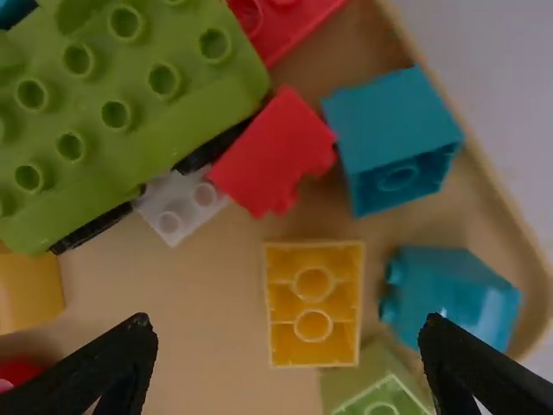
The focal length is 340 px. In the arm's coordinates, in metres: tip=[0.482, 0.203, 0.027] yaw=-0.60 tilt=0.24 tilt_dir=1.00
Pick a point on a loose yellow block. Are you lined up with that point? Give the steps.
Loose yellow block: pixel (313, 300)
Going straight down, the gripper lands at: (285, 297)
Error right in the image ≈ 0.009 m
Error up in the image ≈ 0.000 m
Image right, in the arm's axes = (cos(yaw), sin(yaw)) = (cos(-0.60), sin(-0.60)) = (0.825, -0.565)
Image up, in the arm's axes = (-sin(yaw), cos(yaw)) = (0.565, 0.825)
Move = error right × image right + error up × image up = 0.009 × (0.825, -0.565) + 0.000 × (0.565, 0.825) = (0.007, -0.005) m
Goal = tip + move = (0.482, 0.203) + (0.007, -0.005) = (0.489, 0.198) m
Length of the move = √(0.007² + (-0.005)²) = 0.009 m
Lined up (within 0.02 m)? 0.009 < 0.02, so yes
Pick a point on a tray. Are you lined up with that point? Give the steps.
Tray: pixel (199, 303)
Going straight down, the gripper lands at: (285, 297)
Error right in the image ≈ -0.035 m
Error up in the image ≈ -0.012 m
Image right, in the arm's axes = (cos(yaw), sin(yaw)) = (cos(-0.60), sin(-0.60)) = (0.825, -0.565)
Image up, in the arm's axes = (-sin(yaw), cos(yaw)) = (0.565, 0.825)
Move = error right × image right + error up × image up = -0.035 × (0.825, -0.565) + (-0.012) × (0.565, 0.825) = (-0.036, 0.010) m
Goal = tip + move = (0.482, 0.203) + (-0.036, 0.010) = (0.446, 0.213) m
Length of the move = √((-0.036)² + 0.010²) = 0.037 m
Lined up (within 0.02 m)? 0.037 ≥ 0.02, so no
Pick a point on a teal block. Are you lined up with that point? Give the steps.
Teal block: pixel (454, 294)
Going straight down, the gripper lands at: (285, 297)
Error right in the image ≈ 0.055 m
Error up in the image ≈ 0.003 m
Image right, in the arm's axes = (cos(yaw), sin(yaw)) = (cos(-0.60), sin(-0.60)) = (0.825, -0.565)
Image up, in the arm's axes = (-sin(yaw), cos(yaw)) = (0.565, 0.825)
Move = error right × image right + error up × image up = 0.055 × (0.825, -0.565) + 0.003 × (0.565, 0.825) = (0.047, -0.029) m
Goal = tip + move = (0.482, 0.203) + (0.047, -0.029) = (0.529, 0.174) m
Length of the move = √(0.047² + (-0.029)²) = 0.055 m
Lined up (within 0.02 m)? 0.055 ≥ 0.02, so no
